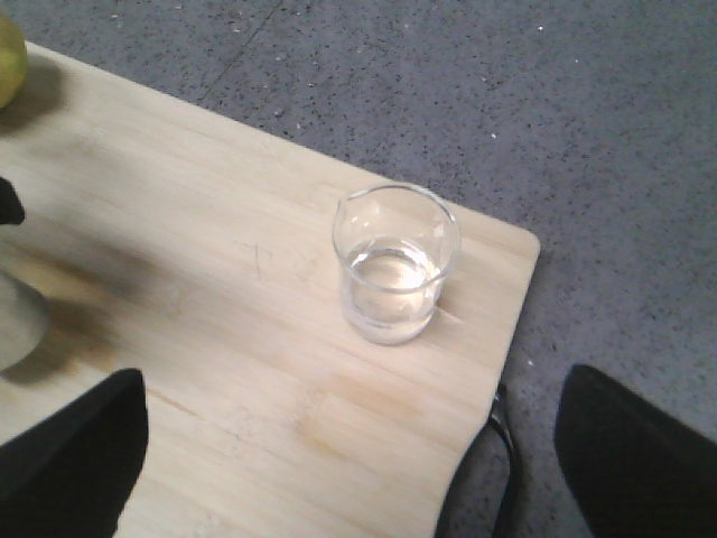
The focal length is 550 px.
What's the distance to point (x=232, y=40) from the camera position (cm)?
36.4 cm
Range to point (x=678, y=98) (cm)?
35.8 cm
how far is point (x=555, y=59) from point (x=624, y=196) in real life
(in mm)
113 mm
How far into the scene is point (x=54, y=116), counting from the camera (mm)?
303 mm
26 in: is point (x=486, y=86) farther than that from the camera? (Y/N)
N
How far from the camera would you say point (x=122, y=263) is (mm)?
262 mm
